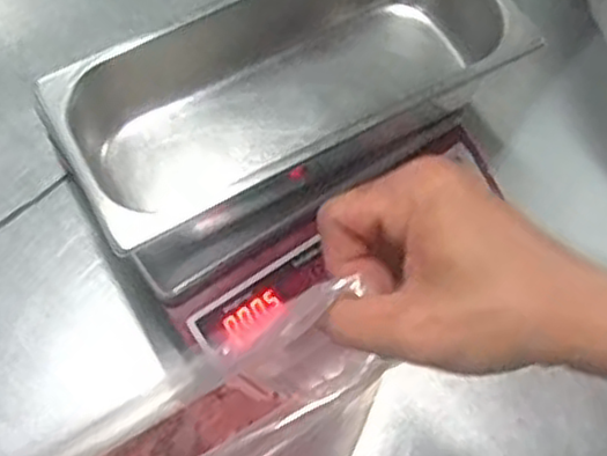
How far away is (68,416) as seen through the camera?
27.08 inches

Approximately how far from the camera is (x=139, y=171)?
65.8cm

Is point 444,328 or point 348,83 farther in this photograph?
point 348,83

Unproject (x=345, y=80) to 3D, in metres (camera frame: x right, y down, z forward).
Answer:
(0.035, -0.124, 0.693)

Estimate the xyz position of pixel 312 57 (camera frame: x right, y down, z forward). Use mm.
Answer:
(8, -145, 700)

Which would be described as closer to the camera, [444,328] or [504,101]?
[444,328]

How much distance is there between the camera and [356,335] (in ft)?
1.148

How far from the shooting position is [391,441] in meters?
0.673

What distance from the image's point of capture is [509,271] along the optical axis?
0.333 metres

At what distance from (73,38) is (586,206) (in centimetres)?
53.6

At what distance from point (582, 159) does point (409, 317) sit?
52.0 centimetres

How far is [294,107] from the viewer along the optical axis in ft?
2.261

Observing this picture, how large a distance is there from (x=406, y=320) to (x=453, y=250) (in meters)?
0.034

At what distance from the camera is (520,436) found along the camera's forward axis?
0.671 metres

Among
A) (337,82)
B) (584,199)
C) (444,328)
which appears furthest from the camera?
(584,199)

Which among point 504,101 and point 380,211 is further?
point 504,101

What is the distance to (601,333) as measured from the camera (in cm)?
33.0

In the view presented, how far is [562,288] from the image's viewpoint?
333 mm

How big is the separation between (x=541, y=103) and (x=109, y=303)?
455mm

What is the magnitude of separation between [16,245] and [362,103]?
1.127 ft

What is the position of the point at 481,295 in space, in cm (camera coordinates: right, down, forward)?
(7.1, 2.7, 33.3)

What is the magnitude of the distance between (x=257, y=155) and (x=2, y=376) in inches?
11.43

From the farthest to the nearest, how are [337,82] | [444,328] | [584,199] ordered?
[584,199]
[337,82]
[444,328]
